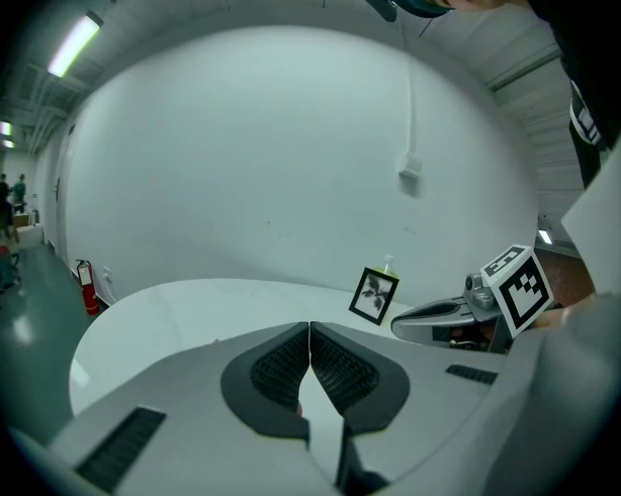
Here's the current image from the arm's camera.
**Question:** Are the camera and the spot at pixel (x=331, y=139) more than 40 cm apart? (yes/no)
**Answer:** Yes

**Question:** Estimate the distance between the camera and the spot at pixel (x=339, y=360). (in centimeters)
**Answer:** 7.2 cm

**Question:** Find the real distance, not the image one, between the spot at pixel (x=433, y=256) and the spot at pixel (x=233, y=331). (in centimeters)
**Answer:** 86.4 cm

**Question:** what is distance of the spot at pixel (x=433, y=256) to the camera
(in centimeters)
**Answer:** 64.3 cm

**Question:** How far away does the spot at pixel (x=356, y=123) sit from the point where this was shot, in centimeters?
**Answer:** 53.0 cm

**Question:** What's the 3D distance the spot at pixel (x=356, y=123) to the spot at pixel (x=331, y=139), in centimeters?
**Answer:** 14.4 cm

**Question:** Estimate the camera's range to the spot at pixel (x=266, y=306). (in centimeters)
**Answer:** 41.8 cm

